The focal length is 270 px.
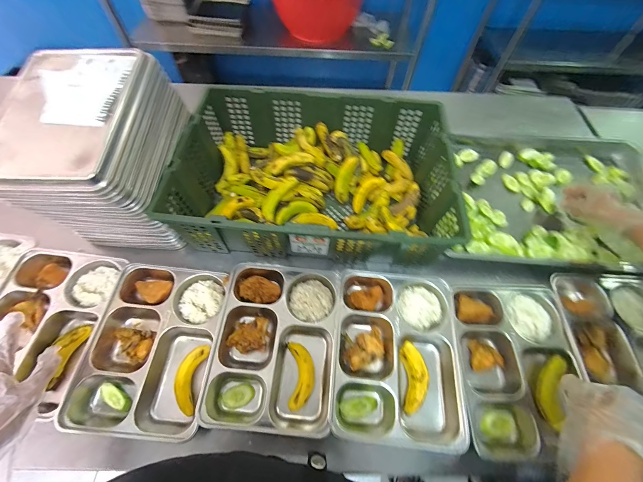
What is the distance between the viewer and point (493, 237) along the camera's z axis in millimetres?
633

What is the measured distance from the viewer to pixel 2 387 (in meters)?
0.340

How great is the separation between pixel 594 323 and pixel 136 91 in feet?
3.111

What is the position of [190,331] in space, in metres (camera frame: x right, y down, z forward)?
(-0.258, 0.178, 0.536)

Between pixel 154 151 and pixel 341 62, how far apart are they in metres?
1.783

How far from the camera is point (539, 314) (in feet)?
1.747

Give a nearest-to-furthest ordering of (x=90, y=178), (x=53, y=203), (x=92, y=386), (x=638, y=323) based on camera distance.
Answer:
1. (x=90, y=178)
2. (x=53, y=203)
3. (x=92, y=386)
4. (x=638, y=323)

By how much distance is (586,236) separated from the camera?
2.162ft

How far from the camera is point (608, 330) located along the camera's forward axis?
528 mm

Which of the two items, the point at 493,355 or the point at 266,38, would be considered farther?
the point at 266,38

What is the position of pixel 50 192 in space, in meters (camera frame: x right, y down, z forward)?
(-0.388, -0.069, 0.390)

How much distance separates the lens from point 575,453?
12.84 inches

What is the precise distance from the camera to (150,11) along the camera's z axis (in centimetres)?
162.1

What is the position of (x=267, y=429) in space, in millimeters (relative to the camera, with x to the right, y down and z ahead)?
(-86, 298, 430)

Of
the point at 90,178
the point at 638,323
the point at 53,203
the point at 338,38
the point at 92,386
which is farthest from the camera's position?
the point at 338,38

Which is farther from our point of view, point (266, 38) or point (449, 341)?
point (266, 38)

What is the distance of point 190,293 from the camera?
537 millimetres

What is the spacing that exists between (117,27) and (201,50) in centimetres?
41.8

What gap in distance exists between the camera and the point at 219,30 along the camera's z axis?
1623 mm

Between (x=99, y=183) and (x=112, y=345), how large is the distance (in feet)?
1.008

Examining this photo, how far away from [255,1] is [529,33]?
1551 mm

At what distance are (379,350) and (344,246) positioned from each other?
0.669ft

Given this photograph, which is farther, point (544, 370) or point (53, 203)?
point (544, 370)
